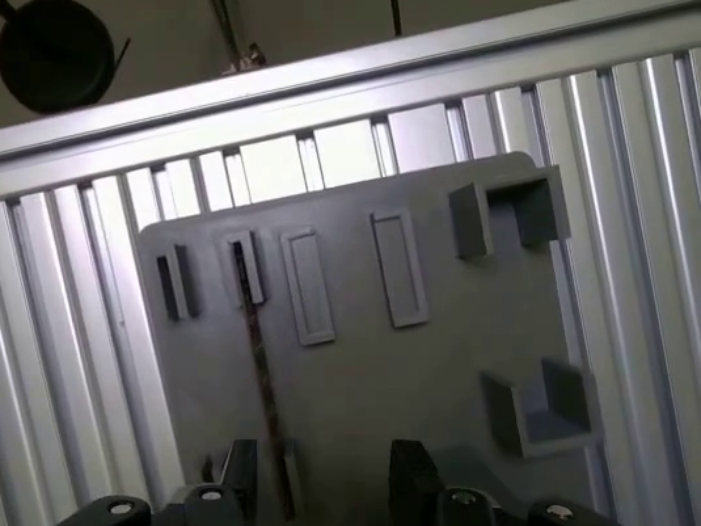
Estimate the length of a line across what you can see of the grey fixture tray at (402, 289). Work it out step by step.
Real span ~ 20.6 cm
Opposite edges: (174, 425), (565, 350)
Apparent span = sqrt((565 - 174)**2 + (425 - 350)**2) = 398 px
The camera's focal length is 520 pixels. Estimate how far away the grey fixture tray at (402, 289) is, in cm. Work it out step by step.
Distance = focal length * real span / apparent span = 520 * 20.6 / 398 = 26.9 cm
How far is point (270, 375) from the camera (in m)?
0.267
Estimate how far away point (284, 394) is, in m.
0.268
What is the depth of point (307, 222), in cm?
26.1
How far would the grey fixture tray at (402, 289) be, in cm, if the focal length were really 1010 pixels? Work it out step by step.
Distance = focal length * real span / apparent span = 1010 * 20.6 / 398 = 52.3 cm
